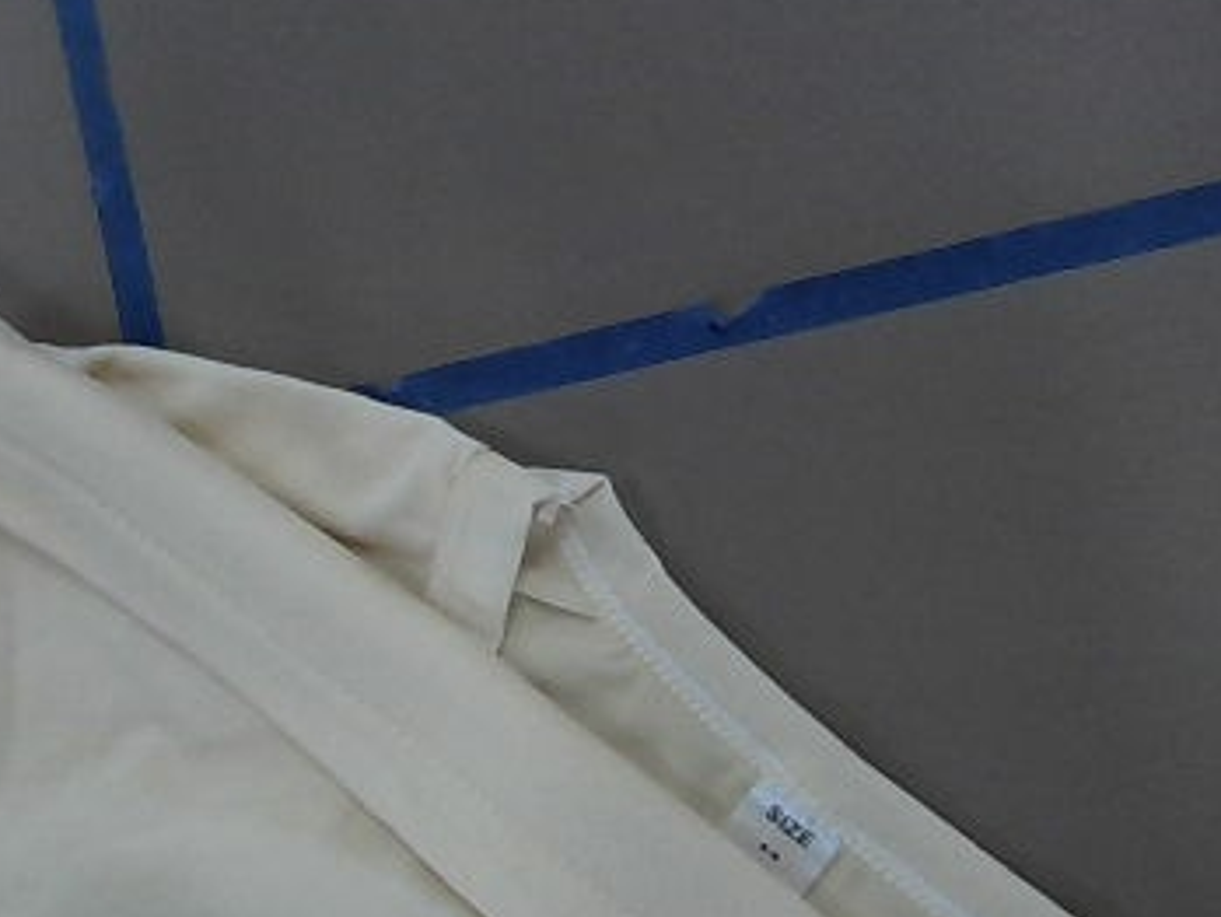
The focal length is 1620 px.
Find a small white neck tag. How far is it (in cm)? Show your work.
Location: (778, 824)
Endpoints: (744, 804), (823, 867)
Apparent size = √((823 − 744)² + (867 − 804)²) = 101 px
Real size ≈ 1.9 cm
Depth = focal length × real size ÷ apparent size = 1620 × 1.9 ÷ 101 = 30.5 cm
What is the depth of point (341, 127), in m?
0.341
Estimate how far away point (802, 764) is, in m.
0.314
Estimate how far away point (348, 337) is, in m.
0.340
